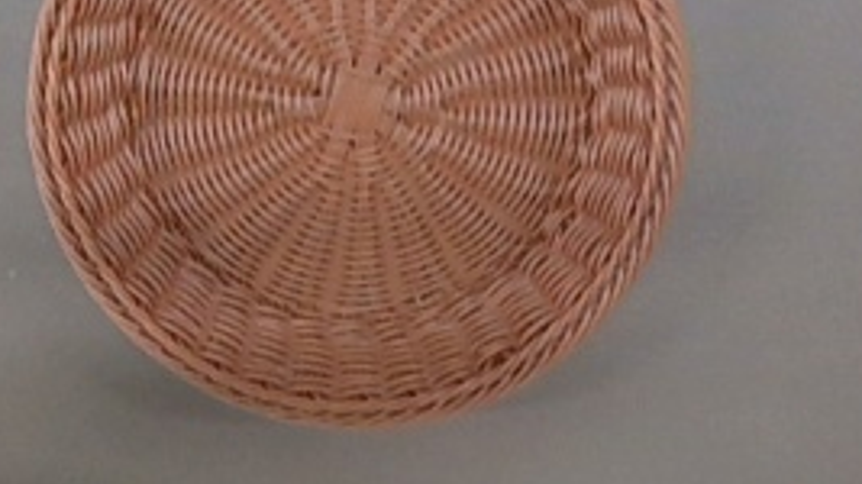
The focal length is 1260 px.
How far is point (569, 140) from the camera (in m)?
0.597
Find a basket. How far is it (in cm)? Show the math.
Position in the image: (359, 88)
Edge pixels: (30, 98), (686, 98)
Apparent size = 686 - 30 = 656 px
True size ≈ 29.0 cm
Distance = focal length * true size / apparent size = 1260 * 29.0 / 656 = 55.7 cm
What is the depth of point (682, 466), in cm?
64.6
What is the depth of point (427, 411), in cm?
58.2
